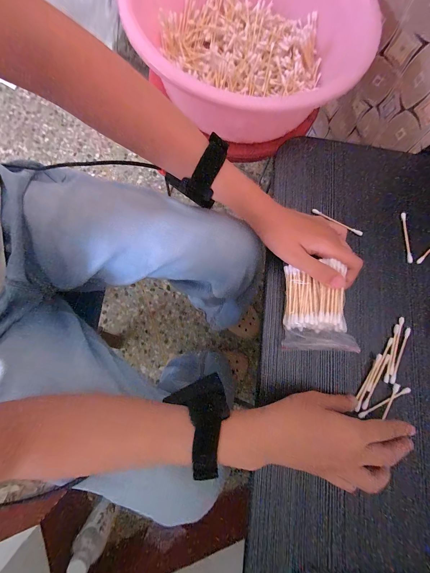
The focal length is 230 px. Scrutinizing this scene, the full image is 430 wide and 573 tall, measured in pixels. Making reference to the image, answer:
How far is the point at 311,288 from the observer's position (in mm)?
243

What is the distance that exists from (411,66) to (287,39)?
0.190 m

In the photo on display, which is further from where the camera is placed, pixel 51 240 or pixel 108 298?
pixel 108 298

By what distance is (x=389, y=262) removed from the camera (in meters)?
0.299

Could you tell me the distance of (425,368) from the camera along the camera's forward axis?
0.879 feet

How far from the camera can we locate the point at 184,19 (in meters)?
0.377

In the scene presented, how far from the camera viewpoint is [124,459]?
19.8 centimetres

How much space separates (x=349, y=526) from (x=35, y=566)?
54.1 centimetres

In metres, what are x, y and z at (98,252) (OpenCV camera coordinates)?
(-0.154, -0.045, 0.305)

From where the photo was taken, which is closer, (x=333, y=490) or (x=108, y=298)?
(x=333, y=490)

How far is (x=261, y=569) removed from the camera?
0.235 m

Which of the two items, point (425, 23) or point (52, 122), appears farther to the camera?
point (52, 122)

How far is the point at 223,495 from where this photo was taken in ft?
0.892

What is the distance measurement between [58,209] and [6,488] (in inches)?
29.55

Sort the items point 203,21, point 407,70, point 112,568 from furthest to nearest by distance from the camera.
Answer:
point 112,568 → point 203,21 → point 407,70

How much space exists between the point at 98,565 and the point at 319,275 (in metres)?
0.711

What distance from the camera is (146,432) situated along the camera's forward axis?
20.0 centimetres

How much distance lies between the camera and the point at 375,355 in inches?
10.52

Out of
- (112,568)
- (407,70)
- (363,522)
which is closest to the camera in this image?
(363,522)

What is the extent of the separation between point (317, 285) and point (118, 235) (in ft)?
0.810

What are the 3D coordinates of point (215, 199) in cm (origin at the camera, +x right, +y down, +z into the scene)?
(0.1, -10.0, 26.4)

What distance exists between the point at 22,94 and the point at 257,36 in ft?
3.012

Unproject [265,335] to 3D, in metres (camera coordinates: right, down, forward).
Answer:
(0.064, 0.062, 0.291)
